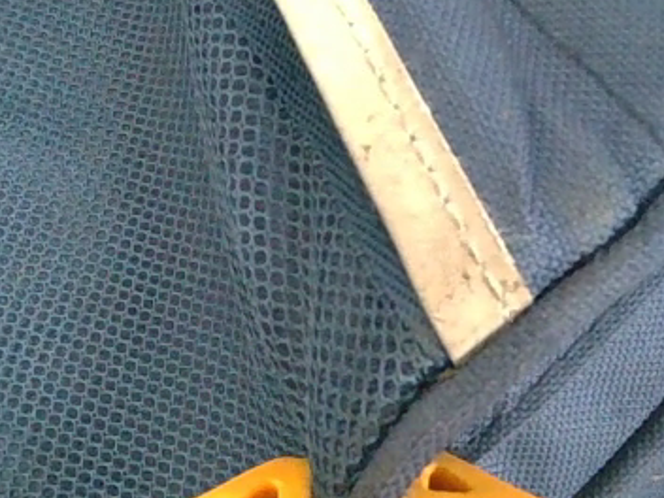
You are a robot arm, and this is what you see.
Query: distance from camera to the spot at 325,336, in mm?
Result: 81 mm
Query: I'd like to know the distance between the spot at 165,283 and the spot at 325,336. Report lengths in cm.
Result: 4.5 cm
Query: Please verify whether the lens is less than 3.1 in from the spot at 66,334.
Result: No
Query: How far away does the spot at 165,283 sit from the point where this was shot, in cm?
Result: 11.8 cm
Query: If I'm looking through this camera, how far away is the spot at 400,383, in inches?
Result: 3.0 in
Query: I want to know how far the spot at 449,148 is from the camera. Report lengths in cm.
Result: 7.9 cm
